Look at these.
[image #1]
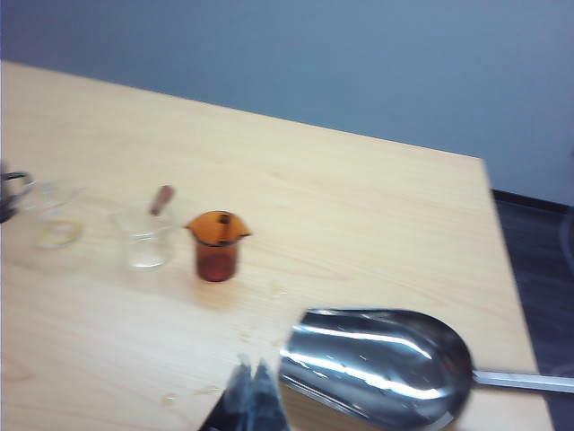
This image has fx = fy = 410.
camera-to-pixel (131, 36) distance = 154 cm.
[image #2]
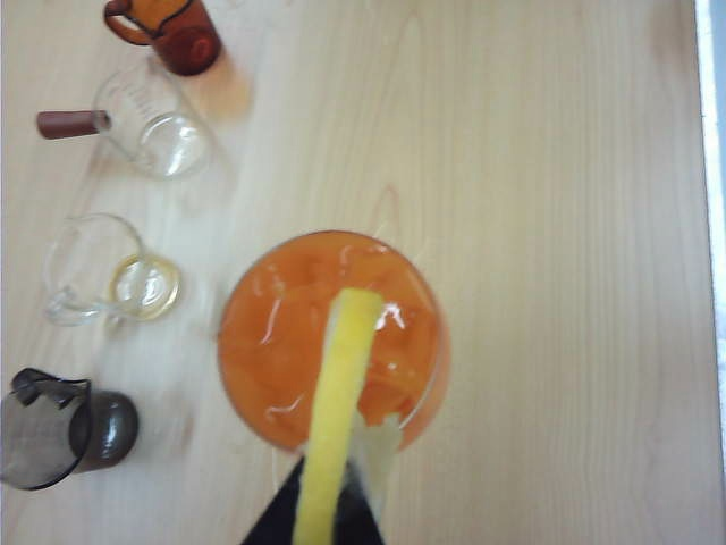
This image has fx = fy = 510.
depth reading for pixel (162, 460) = 33 cm.
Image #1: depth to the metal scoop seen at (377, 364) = 38 cm.
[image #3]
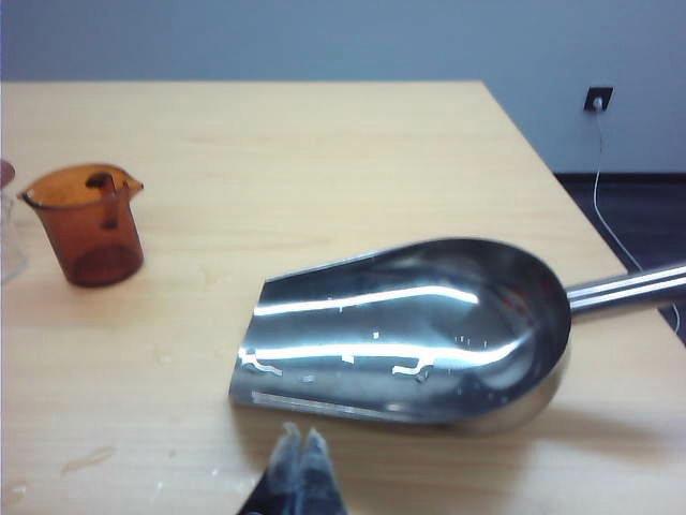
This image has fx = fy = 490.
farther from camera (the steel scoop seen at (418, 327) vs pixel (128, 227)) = Pixel (128, 227).
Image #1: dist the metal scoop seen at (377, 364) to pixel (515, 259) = 163 cm.
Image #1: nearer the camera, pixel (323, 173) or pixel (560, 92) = Pixel (323, 173).
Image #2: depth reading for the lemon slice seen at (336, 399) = 9 cm.
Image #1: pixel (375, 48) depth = 152 cm.
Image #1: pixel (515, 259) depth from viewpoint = 175 cm.
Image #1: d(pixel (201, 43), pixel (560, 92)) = 141 cm.
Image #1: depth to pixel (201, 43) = 154 cm.
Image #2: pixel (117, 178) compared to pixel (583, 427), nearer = Pixel (583, 427).
